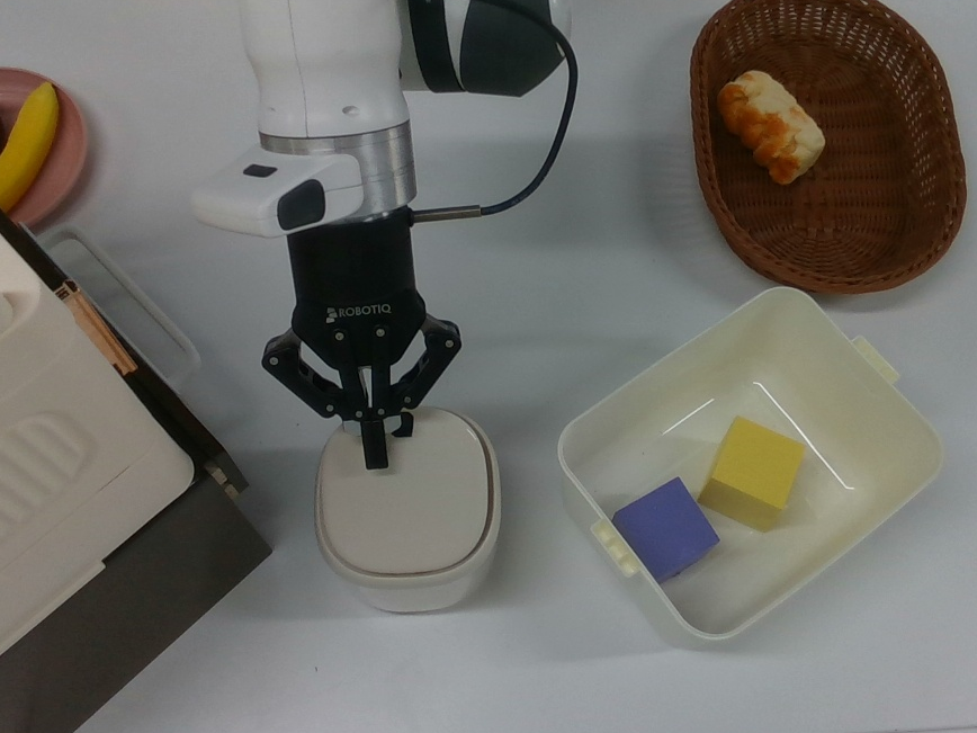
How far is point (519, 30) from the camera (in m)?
0.59
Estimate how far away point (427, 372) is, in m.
0.65
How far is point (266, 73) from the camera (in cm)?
55.4
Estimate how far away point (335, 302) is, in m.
0.60
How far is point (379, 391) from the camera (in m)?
0.65
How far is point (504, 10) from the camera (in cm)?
58.7
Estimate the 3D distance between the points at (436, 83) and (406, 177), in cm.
8.7
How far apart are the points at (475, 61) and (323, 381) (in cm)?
22.7
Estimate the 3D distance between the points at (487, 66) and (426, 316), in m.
0.16
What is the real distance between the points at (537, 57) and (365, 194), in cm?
14.0
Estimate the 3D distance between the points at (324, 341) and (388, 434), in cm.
7.9
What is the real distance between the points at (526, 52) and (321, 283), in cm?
18.5
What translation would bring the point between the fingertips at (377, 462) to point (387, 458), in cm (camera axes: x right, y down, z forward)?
0.8, -0.3, -0.8
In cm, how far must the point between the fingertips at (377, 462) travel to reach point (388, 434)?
2.7
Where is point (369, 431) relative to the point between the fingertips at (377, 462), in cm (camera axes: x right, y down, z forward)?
-0.2, -2.2, -2.0
